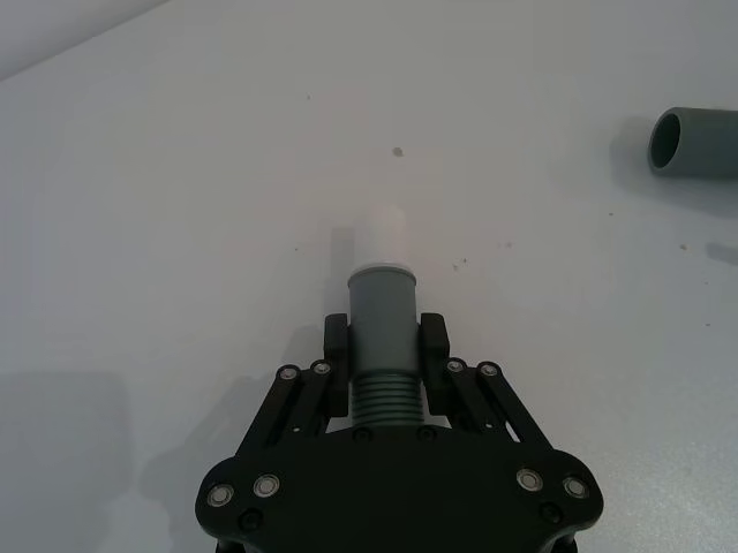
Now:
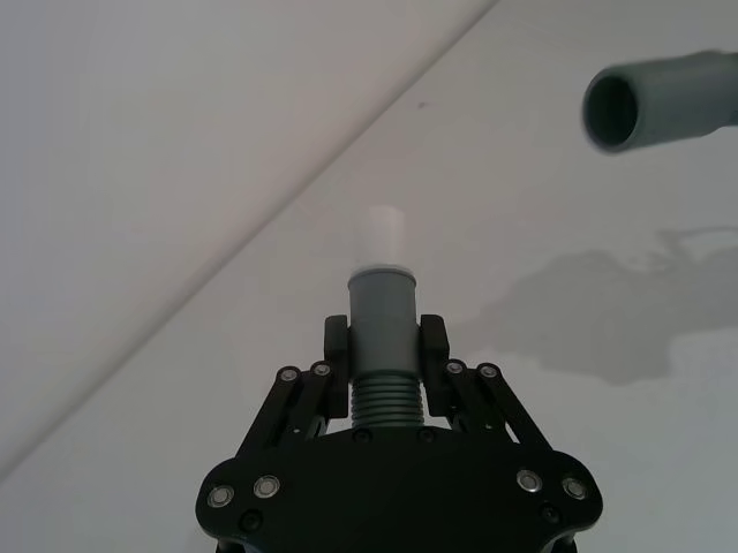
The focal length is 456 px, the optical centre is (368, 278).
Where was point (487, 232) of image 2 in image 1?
[538, 77]
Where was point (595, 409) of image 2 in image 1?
[627, 322]
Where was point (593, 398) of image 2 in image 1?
[627, 308]
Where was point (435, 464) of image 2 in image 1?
on the gripper
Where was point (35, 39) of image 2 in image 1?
out of view
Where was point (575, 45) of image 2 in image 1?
out of view
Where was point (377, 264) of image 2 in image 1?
moved
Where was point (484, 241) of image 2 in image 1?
[533, 87]
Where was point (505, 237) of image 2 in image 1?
[560, 90]
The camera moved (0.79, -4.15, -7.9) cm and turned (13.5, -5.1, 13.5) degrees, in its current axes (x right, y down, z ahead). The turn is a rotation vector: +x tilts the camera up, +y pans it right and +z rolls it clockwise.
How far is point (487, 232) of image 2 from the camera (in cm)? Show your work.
In image 1: (538, 77)
Lens distortion: small
Corrected for the turn = (538, 77) rotated by (-13.5, 5.1, -13.5) degrees = (532, 154)
Shift in y = 154 - 232 = -78 px
Pixels from centre = 154 - 278 = -124 px
Depth = (focal length · move down - pixels from centre · move ahead) / shift = (456 · (-4.15) - (-124) · (-7.9)) / (-78) = (-1892.4 - 979.6) / (-78) = -2872 / (-78) = 36.8 cm
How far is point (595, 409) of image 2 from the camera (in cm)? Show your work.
In image 1: (627, 322)
Lens distortion: small
Corrected for the turn = (627, 322) rotated by (-13.5, 5.1, -13.5) degrees = (711, 365)
Shift in x = 711 - 595 = 116 px
Pixels from centre = 711 - 368 = 343 px
Depth = (focal length · move right - pixels from centre · move ahead) / shift = (456 · 0.79 - 343 · (-7.9)) / 116 = (360.24 - (-2709.7)) / 116 = 3069.94 / 116 = 26.5 cm
